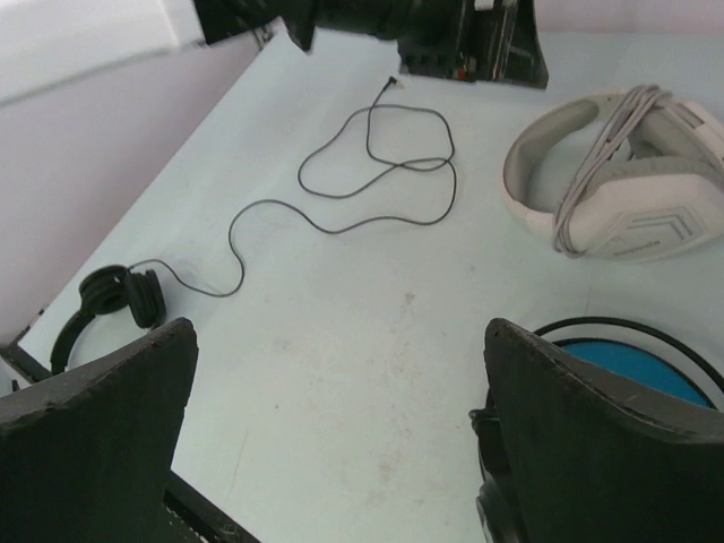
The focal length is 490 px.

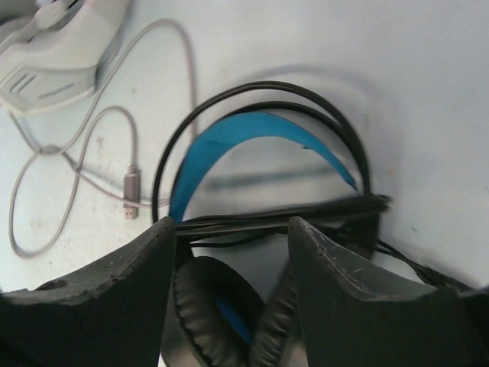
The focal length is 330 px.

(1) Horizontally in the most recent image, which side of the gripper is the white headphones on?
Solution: left
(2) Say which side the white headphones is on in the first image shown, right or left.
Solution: right
